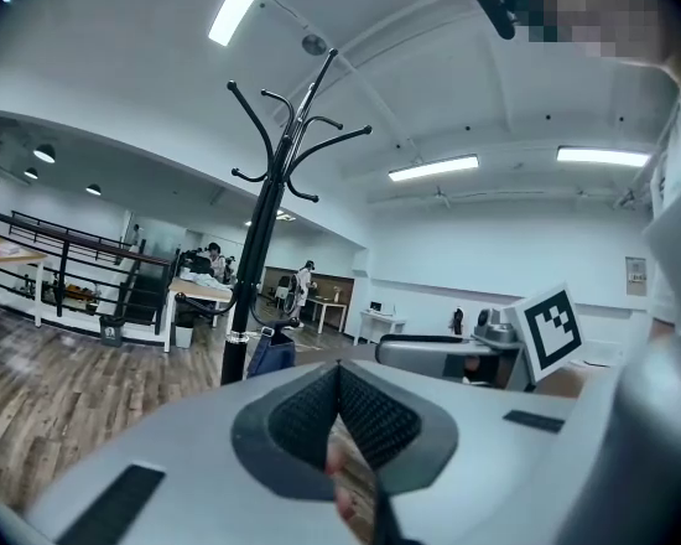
- At what distance from the camera does the stand at pixel [256, 247] appear? Answer in cm. Number only.
= 37
- How much farther into the scene does the spot at [300, 240] lie than the spot at [380, 115]? Answer in cm. Number only.
= 297
- How far does the camera sit from the spot at [453, 289]? Answer in cm. Number only.
= 293
- Camera-to-spot at [467, 203] range? Answer in cm. Number only.
= 288
- The spot at [422, 326] is how far from the camera? Answer in cm. Number only.
= 319
- Compute the depth of the spot at [477, 244] in camera coordinates. Answer in cm. Number only.
= 272
